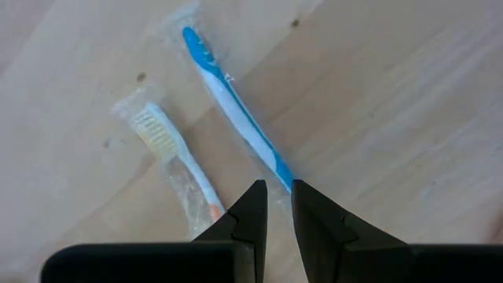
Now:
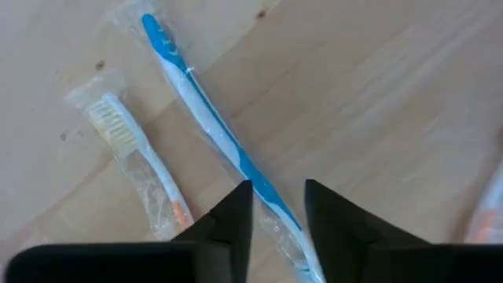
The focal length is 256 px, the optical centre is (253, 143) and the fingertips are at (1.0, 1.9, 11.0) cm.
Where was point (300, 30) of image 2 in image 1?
[333, 36]
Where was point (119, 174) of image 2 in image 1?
[160, 178]
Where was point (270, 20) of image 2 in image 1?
[304, 28]
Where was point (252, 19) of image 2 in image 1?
[287, 28]
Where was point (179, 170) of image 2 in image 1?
[217, 174]
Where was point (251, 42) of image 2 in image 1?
[286, 50]
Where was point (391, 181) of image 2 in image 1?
[422, 183]
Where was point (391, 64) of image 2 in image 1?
[423, 68]
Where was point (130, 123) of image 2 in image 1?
[171, 131]
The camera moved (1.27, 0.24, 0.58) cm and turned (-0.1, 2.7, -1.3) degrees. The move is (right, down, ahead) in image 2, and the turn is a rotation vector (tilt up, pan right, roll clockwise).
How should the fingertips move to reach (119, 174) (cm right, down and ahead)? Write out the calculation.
In image 1: (160, 178)
Lens distortion: small
With the camera's turn undone = (160, 178) rotated by (0.1, -2.7, 1.3) degrees = (145, 176)
Shift in x = 145 − 119 = 26 px
Pixels from centre = 145 − 253 = -108 px
Depth = (focal length × move right − pixels from centre × move ahead) / shift = (256 × 1.27 − (-108) × 0.58) / 26 = (325.12 − (-62.64)) / 26 = 387.76 / 26 = 14.9 cm
Right of the camera = (x − centre x) × depth / focal length = (119 − 253) × 14.9 / 256 = -7.8 cm
Down from the camera = (y − centre y) × depth / focal length = (174 − 143) × 14.9 / 256 = 1.8 cm
From the fingertips = (right, down, depth) − fingertips = (-7.8, 1.8, 14.9) − (1.0, 1.9, 11.0) = (-8.8, -0.1, 3.9) cm
Between the fingers? no
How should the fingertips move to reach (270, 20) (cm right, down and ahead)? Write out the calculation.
In image 1: (304, 28)
Lens distortion: small
With the camera's turn undone = (304, 28) rotated by (0.1, -2.7, 1.3) degrees = (294, 29)
Shift in x = 294 − 270 = 24 px
Pixels from centre = 294 − 253 = 41 px
Depth = (focal length × move right − pixels from centre × move ahead) / shift = (256 × 1.27 − 41 × 0.58) / 24 = (325.12 − 23.78) / 24 = 301.34 / 24 = 12.6 cm
Right of the camera = (x − centre x) × depth / focal length = (270 − 253) × 12.6 / 256 = 0.8 cm
Down from the camera = (y − centre y) × depth / focal length = (20 − 143) × 12.6 / 256 = -6.1 cm
From the fingertips = (right, down, depth) − fingertips = (0.8, -6.1, 12.6) − (1.0, 1.9, 11.0) = (-0.2, -8.0, 1.6) cm
Between the fingers? no
